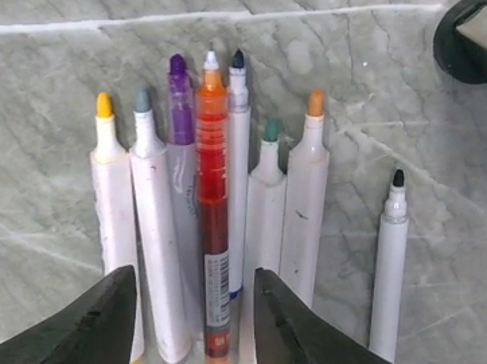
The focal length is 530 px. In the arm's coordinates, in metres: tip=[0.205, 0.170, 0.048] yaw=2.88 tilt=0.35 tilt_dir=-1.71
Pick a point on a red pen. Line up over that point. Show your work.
Red pen: at (210, 106)
Going straight down, the gripper lands at: (197, 236)
Offset right in the image: about 0.004 m
Offset up in the image: about 0.043 m
Image right, in the arm's axes = (cos(yaw), sin(yaw)) = (cos(2.88), sin(2.88)) = (-0.966, 0.259)
Image up, in the arm's axes = (-sin(yaw), cos(yaw)) = (-0.259, -0.966)
Move = offset right * image right + offset up * image up = 0.004 * (-0.966, 0.259) + 0.043 * (-0.259, -0.966) = (-0.015, -0.041) m
New position = tip + move = (0.205, 0.170) + (-0.015, -0.041) = (0.190, 0.129) m
Distance to move = sqrt((-0.015)^2 + (-0.041)^2) = 0.044 m
Lined up already (within 0.02 m)? 0.044 >= 0.02, so no
